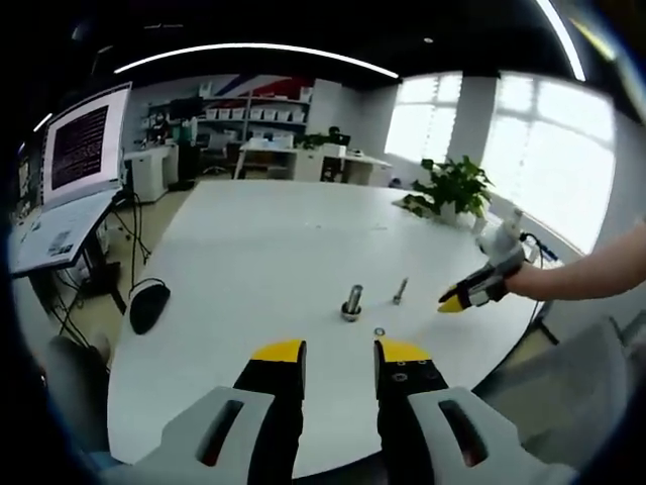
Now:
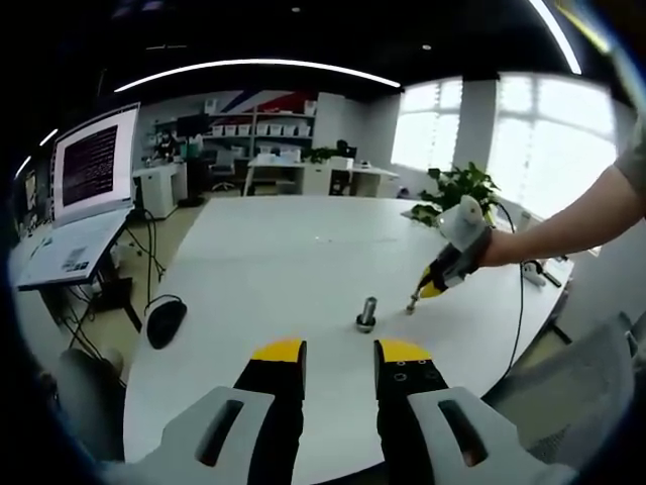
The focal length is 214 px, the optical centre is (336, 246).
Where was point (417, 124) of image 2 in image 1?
[413, 116]
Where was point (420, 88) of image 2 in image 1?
[418, 80]
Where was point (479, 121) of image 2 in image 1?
[477, 117]
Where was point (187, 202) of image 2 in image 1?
[177, 186]
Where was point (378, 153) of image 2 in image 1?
[371, 142]
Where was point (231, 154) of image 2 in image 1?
[224, 137]
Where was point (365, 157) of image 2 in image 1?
[358, 145]
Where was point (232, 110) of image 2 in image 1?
[227, 94]
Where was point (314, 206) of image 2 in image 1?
[305, 192]
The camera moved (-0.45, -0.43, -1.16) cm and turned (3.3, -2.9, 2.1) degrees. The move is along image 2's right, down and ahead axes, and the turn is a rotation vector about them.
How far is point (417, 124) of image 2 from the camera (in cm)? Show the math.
Same point in image 1: (413, 116)
Lens distortion: too large to triangulate
Depth ≈ 343.4 cm
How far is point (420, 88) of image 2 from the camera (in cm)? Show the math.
Same point in image 1: (418, 80)
Lens distortion: too large to triangulate
Depth ≈ 316.0 cm
